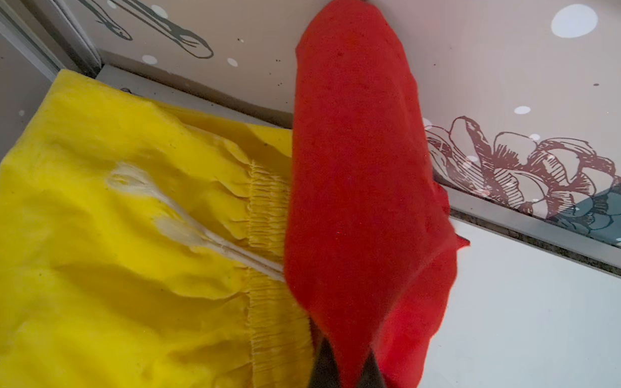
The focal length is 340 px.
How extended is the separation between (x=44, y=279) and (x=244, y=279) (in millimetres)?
132

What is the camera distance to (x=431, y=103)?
0.273 m

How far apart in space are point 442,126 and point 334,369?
261 mm

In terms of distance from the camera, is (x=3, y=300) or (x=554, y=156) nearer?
(x=3, y=300)

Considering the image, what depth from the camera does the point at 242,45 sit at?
0.937ft

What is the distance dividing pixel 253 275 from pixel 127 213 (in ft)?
0.342

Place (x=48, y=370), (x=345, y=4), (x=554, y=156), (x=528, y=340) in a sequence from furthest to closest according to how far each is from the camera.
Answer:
1. (x=528, y=340)
2. (x=554, y=156)
3. (x=48, y=370)
4. (x=345, y=4)

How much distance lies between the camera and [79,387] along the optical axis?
0.254 metres

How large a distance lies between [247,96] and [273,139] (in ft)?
0.212

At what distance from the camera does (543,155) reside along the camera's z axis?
28.7cm

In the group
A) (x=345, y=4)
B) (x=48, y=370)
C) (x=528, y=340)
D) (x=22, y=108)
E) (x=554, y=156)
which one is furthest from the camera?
(x=22, y=108)

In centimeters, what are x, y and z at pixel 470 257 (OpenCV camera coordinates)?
(16.3, 5.9, 33.7)

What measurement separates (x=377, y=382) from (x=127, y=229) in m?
0.248

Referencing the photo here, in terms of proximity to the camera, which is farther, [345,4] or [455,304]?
[455,304]

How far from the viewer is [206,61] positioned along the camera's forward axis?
32.2 centimetres

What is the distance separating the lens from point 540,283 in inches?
13.20

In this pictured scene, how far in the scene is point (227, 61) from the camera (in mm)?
311

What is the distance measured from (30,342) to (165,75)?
240 millimetres

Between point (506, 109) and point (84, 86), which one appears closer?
point (506, 109)

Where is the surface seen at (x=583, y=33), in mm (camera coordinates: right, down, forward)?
(162, -88, 177)

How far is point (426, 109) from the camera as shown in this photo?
283mm

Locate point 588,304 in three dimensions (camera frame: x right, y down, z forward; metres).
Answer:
(0.285, 0.105, 0.333)

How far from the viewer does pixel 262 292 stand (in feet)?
0.913
